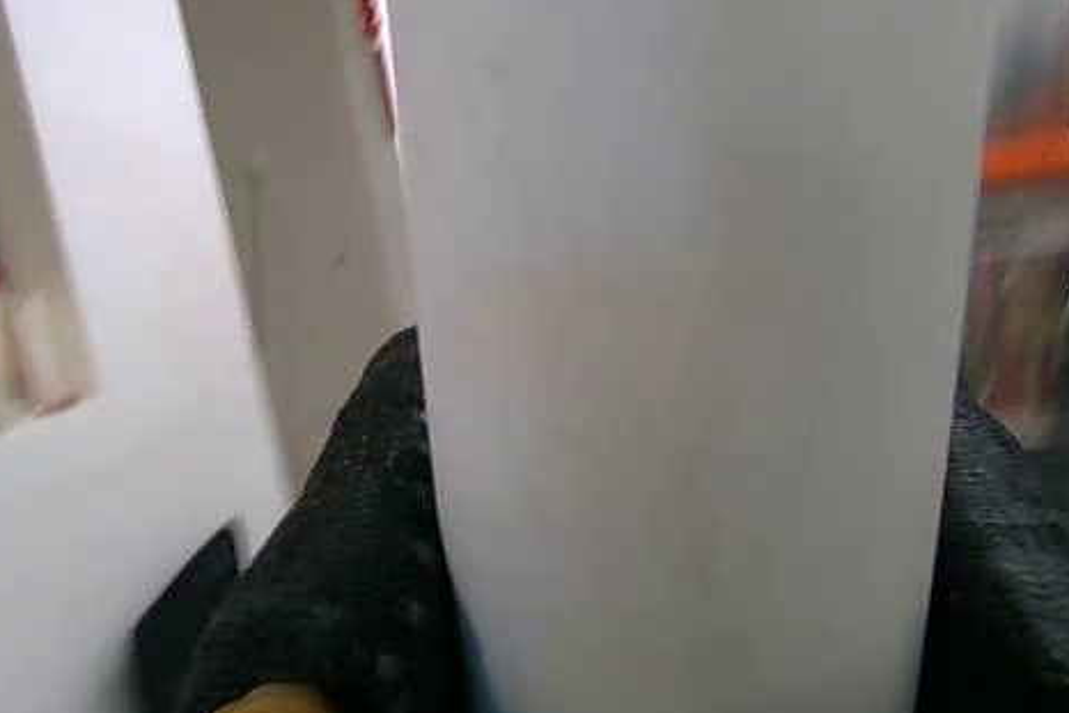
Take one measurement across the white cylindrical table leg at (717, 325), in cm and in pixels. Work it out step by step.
True size ≈ 3.4 cm
Endpoints: (420, 325), (960, 325)
Size in pixels = 960 − 420 = 540 px
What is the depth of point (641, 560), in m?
0.055
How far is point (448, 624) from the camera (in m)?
0.062
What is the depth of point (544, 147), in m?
0.053
